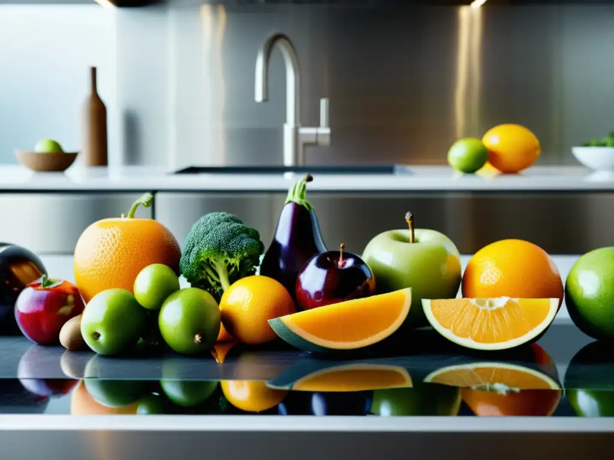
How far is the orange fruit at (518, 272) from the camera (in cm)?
82.8
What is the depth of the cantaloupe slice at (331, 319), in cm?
73.2
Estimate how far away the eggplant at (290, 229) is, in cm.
84.9
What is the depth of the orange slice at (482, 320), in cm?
75.8
